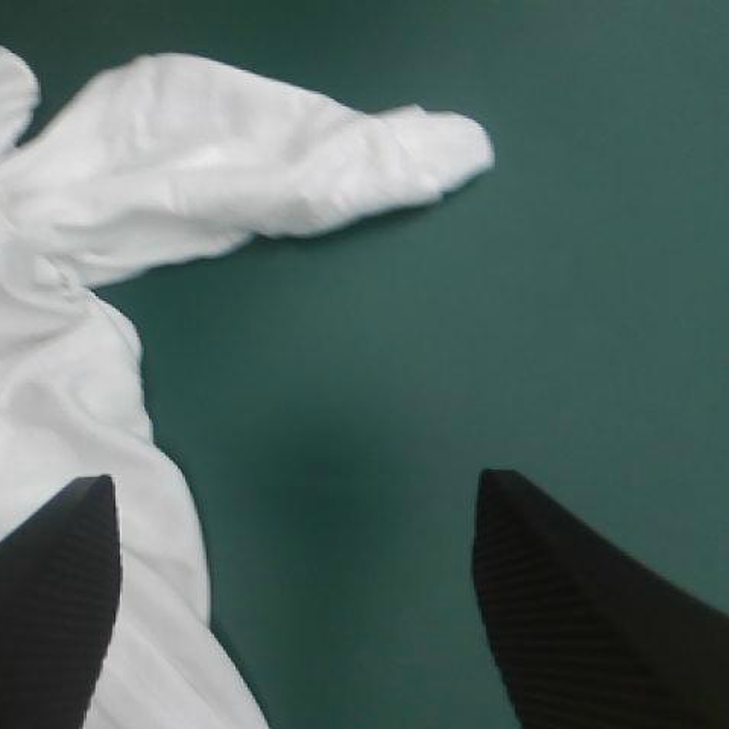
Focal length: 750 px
I want to know how far the sleeve at x=178, y=158 is from the camera. Report lengths in inches. 13.3 in
From the jaws, how far left or right is the sleeve at x=178, y=158? Report lengths in inches. left: 1.9 in
